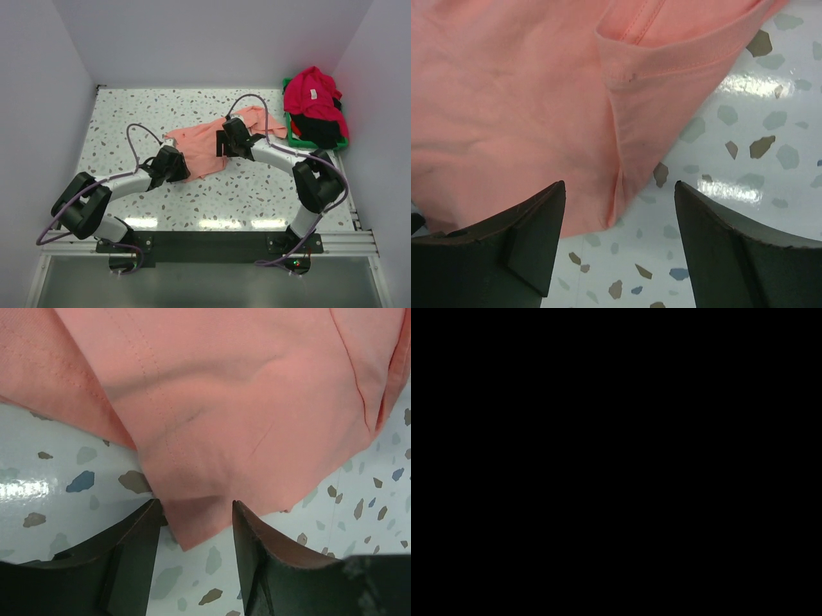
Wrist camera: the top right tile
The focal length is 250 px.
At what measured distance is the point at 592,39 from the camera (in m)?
0.166

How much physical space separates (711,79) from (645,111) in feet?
0.150

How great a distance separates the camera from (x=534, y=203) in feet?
0.347

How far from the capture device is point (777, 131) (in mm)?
174

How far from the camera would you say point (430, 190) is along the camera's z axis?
230 mm

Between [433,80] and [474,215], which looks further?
[474,215]

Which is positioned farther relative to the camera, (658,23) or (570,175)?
(570,175)

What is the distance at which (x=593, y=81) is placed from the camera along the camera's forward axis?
17.1 cm

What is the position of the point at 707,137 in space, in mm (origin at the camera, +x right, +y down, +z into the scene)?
(62, -15, 182)

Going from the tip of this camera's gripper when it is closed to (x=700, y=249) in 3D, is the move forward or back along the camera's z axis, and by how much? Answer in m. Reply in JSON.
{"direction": "back", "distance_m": 0.046}

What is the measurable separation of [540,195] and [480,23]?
143mm

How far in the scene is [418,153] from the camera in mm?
206

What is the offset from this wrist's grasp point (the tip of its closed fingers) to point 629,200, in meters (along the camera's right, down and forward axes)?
(0.007, 0.015, 0.045)

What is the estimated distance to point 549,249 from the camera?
0.116 metres

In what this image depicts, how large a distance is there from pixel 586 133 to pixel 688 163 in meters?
0.079

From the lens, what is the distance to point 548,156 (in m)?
0.192

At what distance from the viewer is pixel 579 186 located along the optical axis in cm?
19.8

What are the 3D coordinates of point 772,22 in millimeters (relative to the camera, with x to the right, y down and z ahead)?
(97, -87, 160)

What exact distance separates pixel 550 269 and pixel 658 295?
0.451 ft

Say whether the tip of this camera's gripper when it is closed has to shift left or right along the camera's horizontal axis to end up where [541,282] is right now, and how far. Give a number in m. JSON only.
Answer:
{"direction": "left", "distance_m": 0.032}

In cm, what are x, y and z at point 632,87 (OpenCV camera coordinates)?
(0.7, -4.3, 15.4)

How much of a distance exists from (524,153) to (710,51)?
5.80 inches

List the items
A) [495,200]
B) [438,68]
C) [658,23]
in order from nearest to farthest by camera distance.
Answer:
[658,23] → [438,68] → [495,200]

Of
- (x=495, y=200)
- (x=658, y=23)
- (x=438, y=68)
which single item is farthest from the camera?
(x=495, y=200)

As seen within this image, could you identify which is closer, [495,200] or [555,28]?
[555,28]

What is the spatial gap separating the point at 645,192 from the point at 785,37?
14.1cm

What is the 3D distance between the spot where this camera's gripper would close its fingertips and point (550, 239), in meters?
0.049
